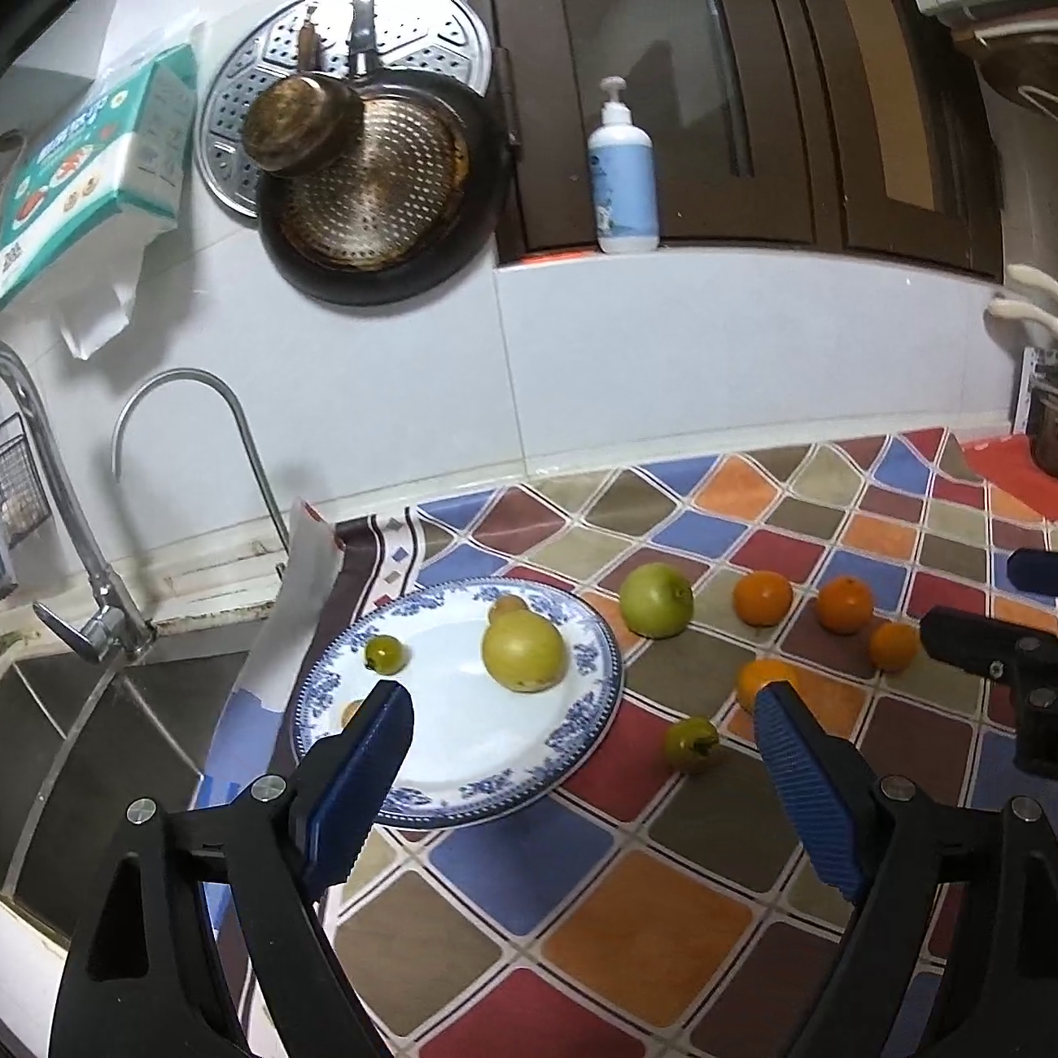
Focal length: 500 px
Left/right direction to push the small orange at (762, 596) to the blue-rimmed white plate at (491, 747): left.
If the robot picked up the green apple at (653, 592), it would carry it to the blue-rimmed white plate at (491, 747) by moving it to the left in the frame.
